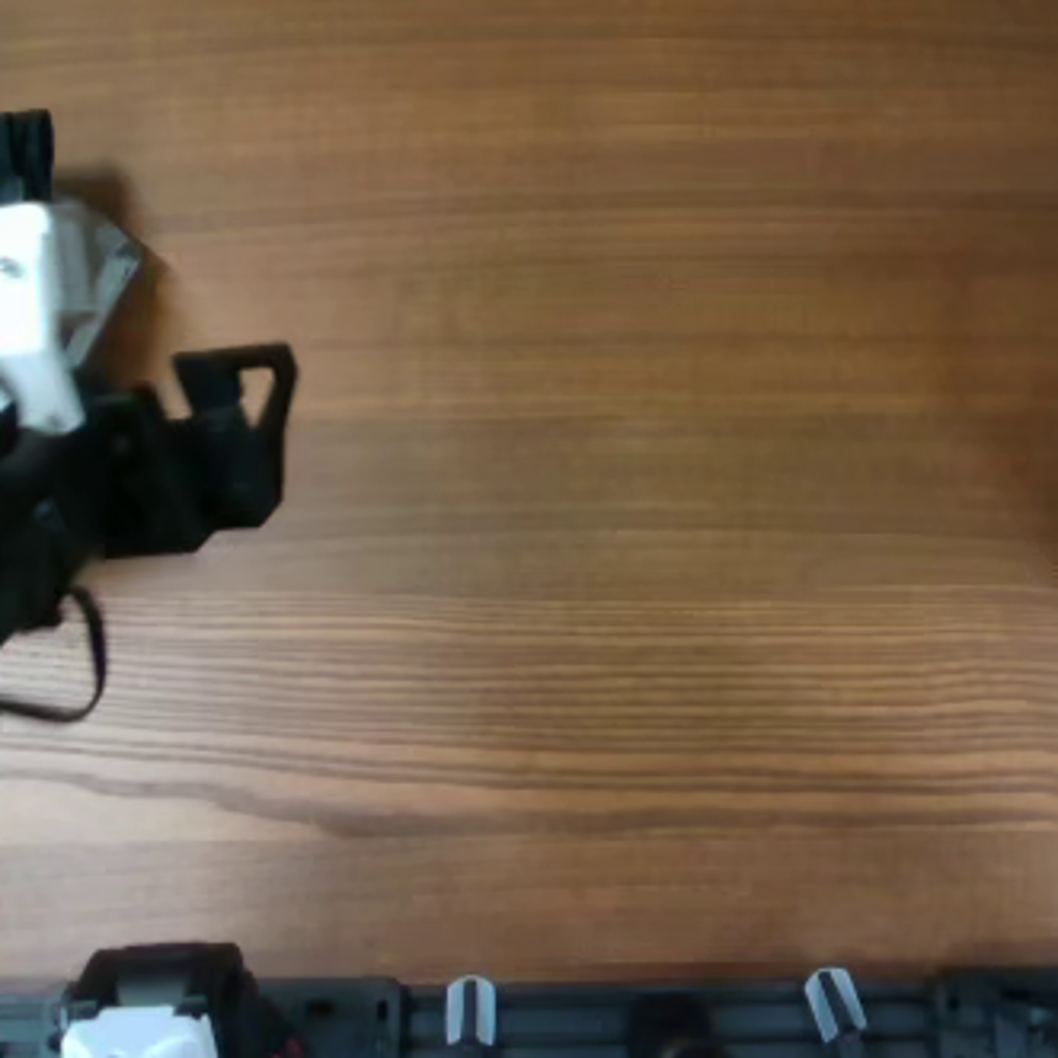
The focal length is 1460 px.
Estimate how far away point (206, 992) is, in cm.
67.5
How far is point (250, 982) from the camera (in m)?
0.717
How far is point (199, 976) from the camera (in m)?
0.688
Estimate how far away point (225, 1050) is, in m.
0.694
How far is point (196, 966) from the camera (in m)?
0.696
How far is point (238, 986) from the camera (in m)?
0.705
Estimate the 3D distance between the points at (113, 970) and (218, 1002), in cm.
5.5
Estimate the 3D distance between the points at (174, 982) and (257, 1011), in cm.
6.0
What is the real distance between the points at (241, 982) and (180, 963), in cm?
3.1
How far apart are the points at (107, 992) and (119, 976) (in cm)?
1.3
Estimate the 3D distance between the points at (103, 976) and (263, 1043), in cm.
9.2
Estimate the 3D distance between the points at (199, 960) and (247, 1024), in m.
0.040
